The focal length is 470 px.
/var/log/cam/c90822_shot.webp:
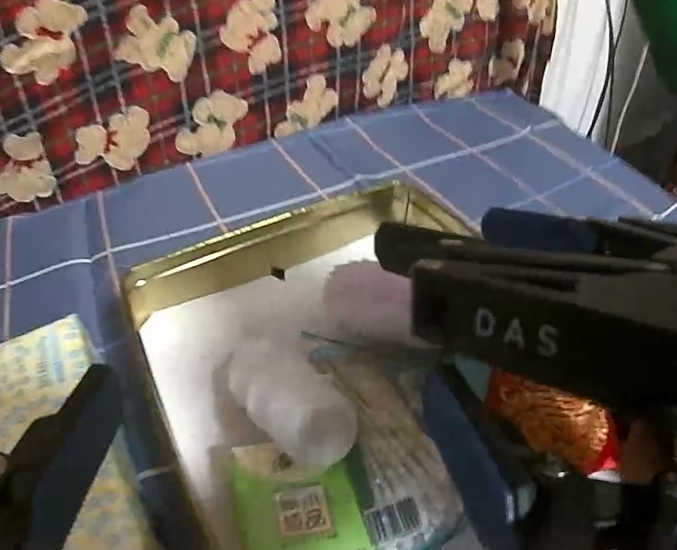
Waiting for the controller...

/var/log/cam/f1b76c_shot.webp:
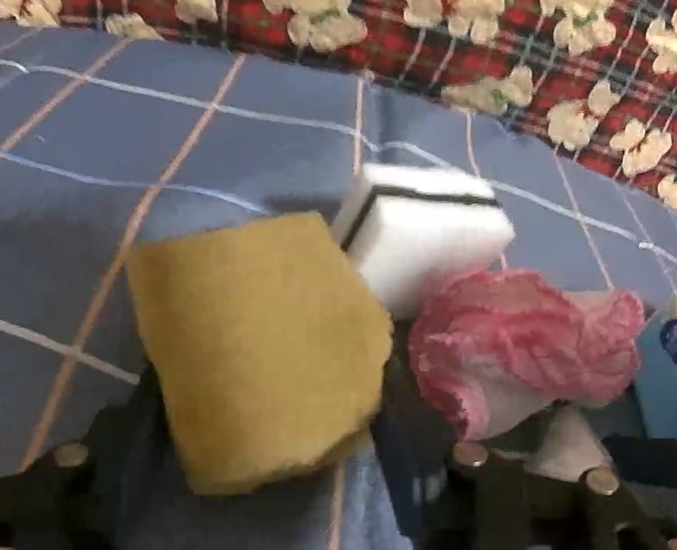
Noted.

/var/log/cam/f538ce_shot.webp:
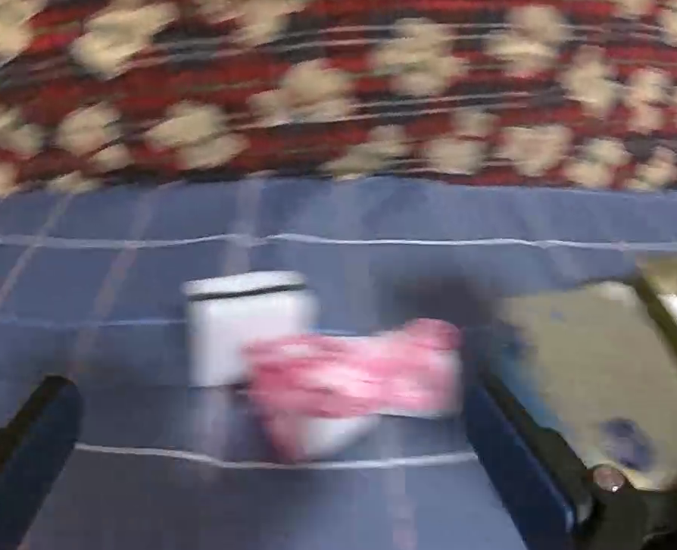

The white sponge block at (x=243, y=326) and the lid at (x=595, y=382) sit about 17.3 cm from each other.
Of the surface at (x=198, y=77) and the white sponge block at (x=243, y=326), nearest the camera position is the white sponge block at (x=243, y=326).
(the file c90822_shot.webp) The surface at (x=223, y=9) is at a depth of 34.9 cm.
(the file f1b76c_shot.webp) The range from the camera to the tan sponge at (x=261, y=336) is 10.3 cm.
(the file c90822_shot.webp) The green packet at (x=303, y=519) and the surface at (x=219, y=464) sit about 6.1 cm from each other.
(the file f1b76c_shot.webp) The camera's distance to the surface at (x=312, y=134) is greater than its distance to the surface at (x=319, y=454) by 16.9 cm.
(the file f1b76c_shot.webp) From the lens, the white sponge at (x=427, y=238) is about 14.2 cm away.
